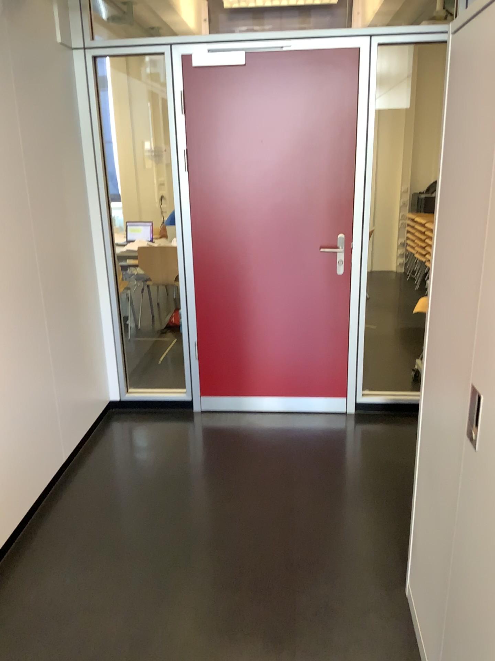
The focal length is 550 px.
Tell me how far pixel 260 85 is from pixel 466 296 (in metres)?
2.03

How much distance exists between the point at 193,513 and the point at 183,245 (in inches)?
60.1

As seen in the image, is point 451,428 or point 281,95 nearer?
point 451,428

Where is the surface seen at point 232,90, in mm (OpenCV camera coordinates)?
(-78, -1255, 2959)

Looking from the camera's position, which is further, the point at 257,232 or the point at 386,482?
the point at 257,232

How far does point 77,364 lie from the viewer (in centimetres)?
302

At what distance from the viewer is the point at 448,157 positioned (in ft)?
4.54

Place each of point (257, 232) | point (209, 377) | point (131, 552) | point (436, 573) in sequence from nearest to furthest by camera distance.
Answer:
point (436, 573) < point (131, 552) < point (257, 232) < point (209, 377)

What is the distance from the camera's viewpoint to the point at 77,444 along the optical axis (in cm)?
305

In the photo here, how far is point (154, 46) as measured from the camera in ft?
9.58

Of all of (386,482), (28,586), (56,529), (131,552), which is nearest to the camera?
(28,586)

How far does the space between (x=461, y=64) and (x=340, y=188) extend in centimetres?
177

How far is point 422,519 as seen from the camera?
5.63 feet

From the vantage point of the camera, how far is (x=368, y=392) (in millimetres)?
3691

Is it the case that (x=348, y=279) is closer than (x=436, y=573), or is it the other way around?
(x=436, y=573)

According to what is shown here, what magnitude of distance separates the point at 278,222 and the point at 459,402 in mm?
1955

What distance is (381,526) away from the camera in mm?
2408

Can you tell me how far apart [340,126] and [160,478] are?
209cm

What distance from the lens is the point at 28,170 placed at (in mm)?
2475

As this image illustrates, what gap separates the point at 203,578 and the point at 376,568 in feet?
2.24

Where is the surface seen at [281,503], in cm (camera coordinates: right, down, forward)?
(16, 85, 259)

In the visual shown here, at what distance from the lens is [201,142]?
306cm

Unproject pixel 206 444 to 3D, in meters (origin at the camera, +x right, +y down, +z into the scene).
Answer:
(-0.23, 0.69, 3.15)
